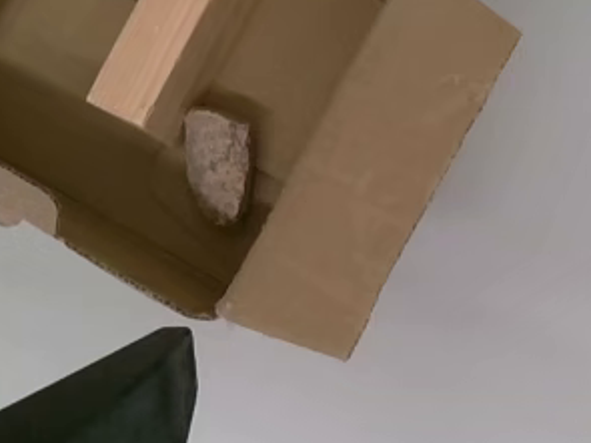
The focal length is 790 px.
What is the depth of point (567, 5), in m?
0.469
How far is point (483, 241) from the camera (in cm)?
46.5
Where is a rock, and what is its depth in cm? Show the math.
Pixel: (217, 143)
Edge pixels: (218, 113), (218, 223)
Span in pixels = 223 - 113 = 110 px
Physical span ≈ 6.2 cm
Depth = focal length × physical span / span in pixels = 790 × 6.2 / 110 = 44.5 cm
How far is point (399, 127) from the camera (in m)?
0.338
